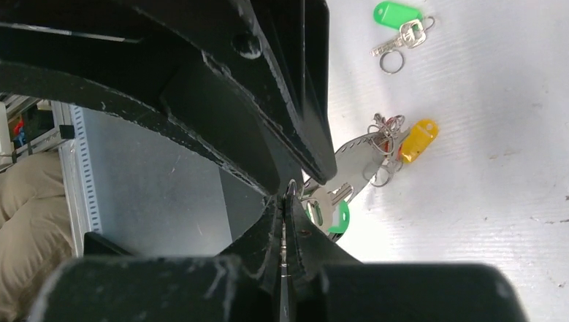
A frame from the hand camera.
> For this image, is the surface at <252, 26> less than 0.04 m away from the camera?
No
> closer to camera: the surface at <158, 71> or the surface at <202, 206>?
The surface at <158, 71>
> Could you estimate how far the surface at <482, 23> is from the camera (meters)? Round it.
0.27 m
> How much more remote from the camera is the surface at <431, 182> than the surface at <281, 98> (meters)? Round it.
0.19 m
> What depth does the camera see the surface at <128, 93> at (meters)? Round it.
0.11 m
> Can you measure the surface at <202, 206> to the surface at <252, 26> (meters)? Round it.
0.40 m
